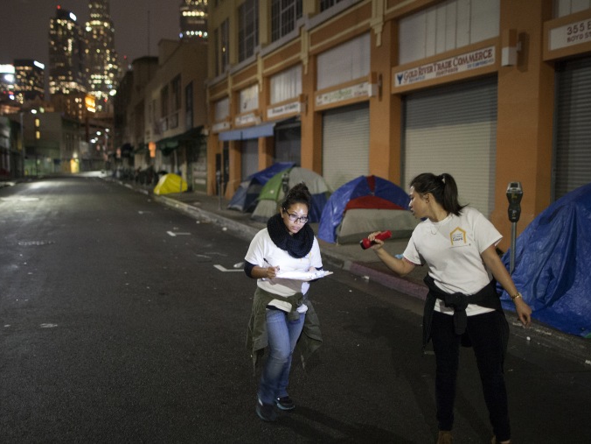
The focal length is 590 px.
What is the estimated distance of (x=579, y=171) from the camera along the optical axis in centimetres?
1062

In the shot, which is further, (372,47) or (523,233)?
(372,47)

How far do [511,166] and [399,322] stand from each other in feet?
18.6

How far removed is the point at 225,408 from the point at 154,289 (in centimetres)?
480

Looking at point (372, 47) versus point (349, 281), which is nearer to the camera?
point (349, 281)

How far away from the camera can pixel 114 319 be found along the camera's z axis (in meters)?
7.28

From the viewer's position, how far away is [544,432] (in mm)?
4259

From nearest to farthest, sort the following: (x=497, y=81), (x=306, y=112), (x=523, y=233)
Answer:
(x=523, y=233)
(x=497, y=81)
(x=306, y=112)

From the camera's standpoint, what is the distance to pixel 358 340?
655 cm

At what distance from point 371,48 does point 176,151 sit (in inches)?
1327

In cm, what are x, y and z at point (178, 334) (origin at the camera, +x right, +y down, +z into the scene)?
(-131, 127, 663)

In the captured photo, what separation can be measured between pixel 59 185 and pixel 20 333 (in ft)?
169

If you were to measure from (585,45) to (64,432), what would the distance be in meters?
9.87

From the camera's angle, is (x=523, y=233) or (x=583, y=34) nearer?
(x=523, y=233)

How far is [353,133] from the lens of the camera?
62.3ft

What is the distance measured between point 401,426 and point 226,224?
1587 cm

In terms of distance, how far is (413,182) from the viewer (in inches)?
153

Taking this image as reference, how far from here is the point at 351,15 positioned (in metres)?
18.2

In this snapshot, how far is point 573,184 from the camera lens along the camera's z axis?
10.8 m

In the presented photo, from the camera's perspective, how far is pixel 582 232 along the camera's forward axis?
22.6ft

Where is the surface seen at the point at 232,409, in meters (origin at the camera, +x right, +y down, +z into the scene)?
(-0.49, 1.45, 4.59)

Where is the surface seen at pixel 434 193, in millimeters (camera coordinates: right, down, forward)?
(903, -187, 3811)

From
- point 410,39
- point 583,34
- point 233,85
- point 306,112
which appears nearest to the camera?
point 583,34
